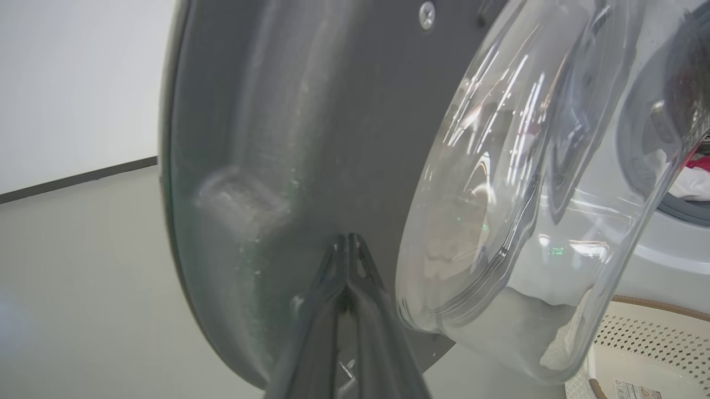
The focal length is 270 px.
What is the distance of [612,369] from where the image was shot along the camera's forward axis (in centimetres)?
45.9

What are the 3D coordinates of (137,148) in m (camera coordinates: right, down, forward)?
(-0.824, -0.165, 1.037)

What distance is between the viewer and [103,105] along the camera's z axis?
922 mm

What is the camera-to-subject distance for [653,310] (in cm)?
41.9

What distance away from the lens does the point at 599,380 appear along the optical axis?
44.9 centimetres

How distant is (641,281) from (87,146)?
1535 mm

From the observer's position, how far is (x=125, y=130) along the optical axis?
0.990 meters

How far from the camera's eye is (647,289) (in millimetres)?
424

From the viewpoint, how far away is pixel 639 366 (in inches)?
17.82

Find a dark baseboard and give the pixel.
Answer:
[77, 178]

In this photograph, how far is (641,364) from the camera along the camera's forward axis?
17.86 inches

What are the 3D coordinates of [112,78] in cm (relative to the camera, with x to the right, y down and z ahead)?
(-79.5, -37.3, 88.2)
